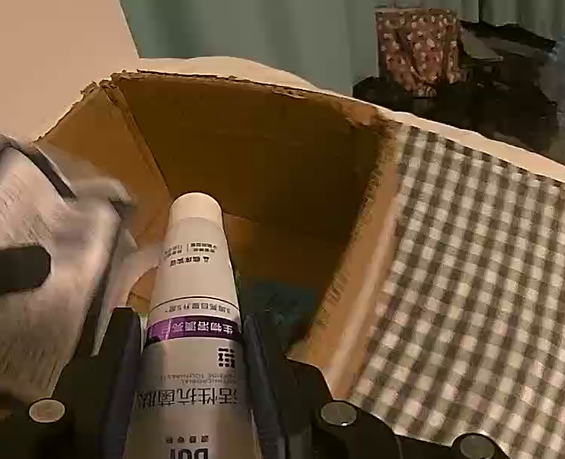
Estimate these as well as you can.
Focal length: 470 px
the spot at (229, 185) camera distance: 35.6 centimeters.
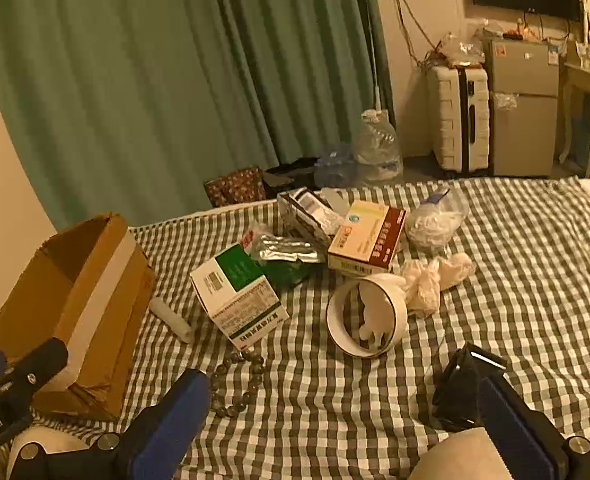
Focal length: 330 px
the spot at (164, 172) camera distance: 118.7 centimeters.
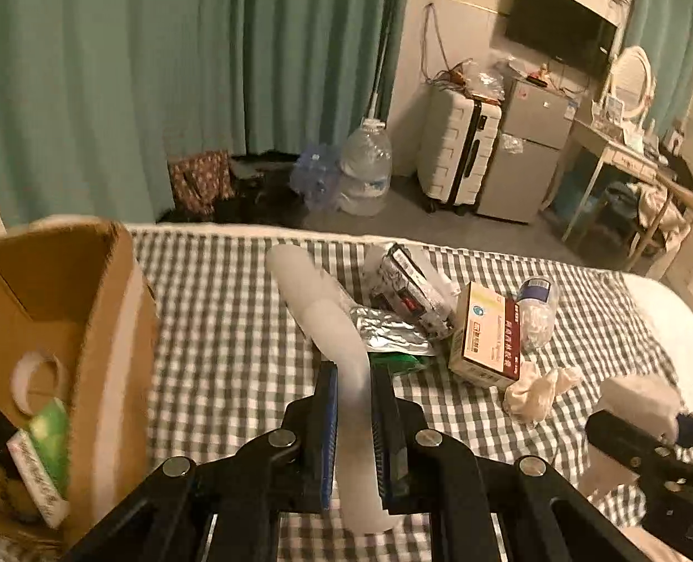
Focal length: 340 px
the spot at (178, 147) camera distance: 124.3 centimeters.
